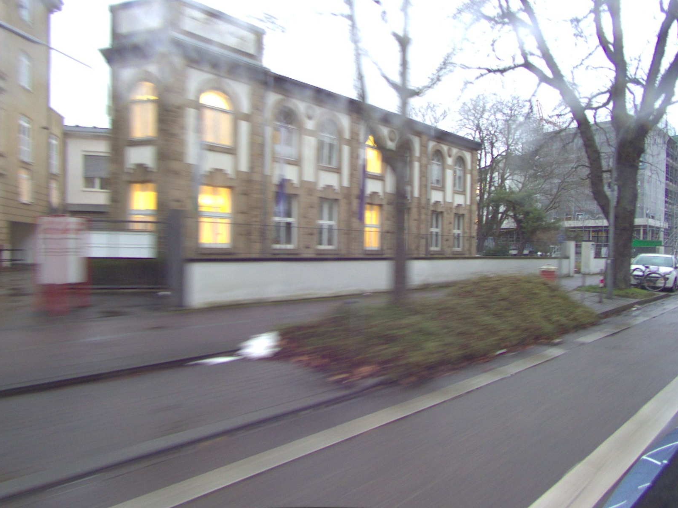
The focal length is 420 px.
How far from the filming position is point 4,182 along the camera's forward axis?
2053 cm

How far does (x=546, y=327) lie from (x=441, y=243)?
58.0ft

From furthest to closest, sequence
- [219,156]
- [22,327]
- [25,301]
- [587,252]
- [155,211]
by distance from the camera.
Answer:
[587,252] > [219,156] > [155,211] > [25,301] > [22,327]

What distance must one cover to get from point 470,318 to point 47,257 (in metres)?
7.75

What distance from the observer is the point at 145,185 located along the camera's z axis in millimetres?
14659

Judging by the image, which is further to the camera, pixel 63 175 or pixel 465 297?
pixel 63 175

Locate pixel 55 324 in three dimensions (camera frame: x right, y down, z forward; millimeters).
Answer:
(-4775, 1136, 6858)

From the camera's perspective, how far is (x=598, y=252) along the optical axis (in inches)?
990

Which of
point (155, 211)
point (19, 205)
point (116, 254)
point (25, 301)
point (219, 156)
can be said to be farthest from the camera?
point (19, 205)

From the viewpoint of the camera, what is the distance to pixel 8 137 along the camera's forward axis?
2094 centimetres

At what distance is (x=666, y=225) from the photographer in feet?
221

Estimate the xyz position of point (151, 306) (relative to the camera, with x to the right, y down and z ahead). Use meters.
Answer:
(-3.89, 1.05, 8.55)

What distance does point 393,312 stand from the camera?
262 inches

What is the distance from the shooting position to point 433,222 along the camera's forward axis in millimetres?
25802

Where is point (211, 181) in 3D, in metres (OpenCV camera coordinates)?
(-4.66, -2.55, 15.14)

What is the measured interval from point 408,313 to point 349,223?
43.7ft

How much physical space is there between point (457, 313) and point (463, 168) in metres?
21.7

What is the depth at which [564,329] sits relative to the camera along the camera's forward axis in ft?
28.9

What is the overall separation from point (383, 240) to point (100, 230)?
554 inches

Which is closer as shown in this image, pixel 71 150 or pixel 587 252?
pixel 587 252

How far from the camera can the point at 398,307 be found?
22.3 ft

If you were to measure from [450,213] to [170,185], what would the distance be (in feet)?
56.2

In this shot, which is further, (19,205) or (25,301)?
(19,205)
